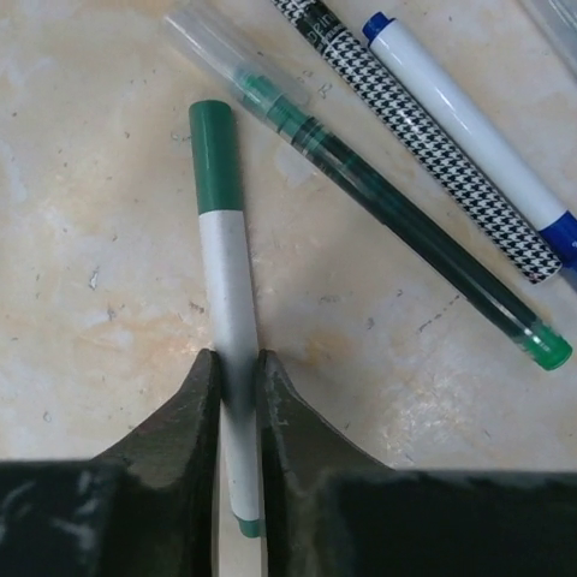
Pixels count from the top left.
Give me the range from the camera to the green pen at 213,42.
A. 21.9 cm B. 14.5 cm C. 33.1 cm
B
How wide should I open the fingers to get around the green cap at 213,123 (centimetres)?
1.2 cm
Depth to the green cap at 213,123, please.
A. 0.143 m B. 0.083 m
A
